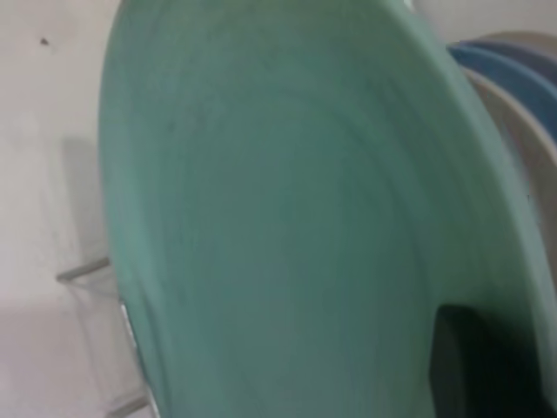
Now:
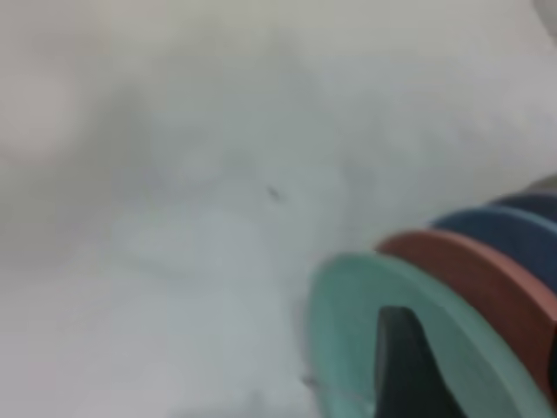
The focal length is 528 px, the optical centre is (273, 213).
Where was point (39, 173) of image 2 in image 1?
out of view
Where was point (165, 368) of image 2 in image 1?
out of view
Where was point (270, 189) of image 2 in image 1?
[44, 38]
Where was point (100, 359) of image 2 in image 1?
out of view
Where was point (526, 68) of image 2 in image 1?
out of view
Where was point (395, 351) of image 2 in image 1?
on the gripper
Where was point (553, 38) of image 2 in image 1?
out of view
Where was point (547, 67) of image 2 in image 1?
out of view
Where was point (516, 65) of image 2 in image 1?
out of view
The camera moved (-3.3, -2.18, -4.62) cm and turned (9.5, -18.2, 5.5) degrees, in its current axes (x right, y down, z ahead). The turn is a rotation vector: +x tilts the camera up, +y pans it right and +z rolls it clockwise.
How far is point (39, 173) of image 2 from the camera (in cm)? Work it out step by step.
Same point in image 1: out of view, so can't triangulate
Depth by eye ≈ 38.5 cm
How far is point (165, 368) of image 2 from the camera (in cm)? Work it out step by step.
Same point in image 1: out of view, so can't triangulate
Depth by eye ≈ 36.4 cm
